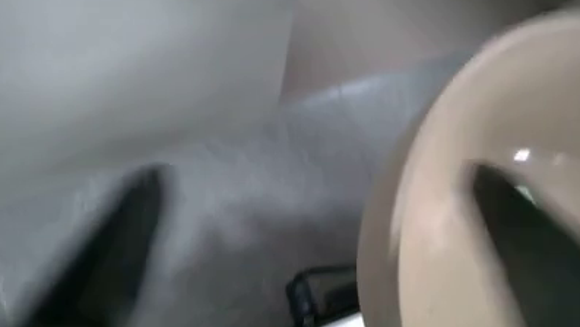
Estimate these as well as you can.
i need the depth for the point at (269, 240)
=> 0.620 metres
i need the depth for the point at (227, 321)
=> 0.615 metres
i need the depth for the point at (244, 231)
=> 0.617 metres
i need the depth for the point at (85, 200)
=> 0.619 metres
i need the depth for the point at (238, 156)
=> 0.627 metres
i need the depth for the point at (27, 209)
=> 0.612 metres
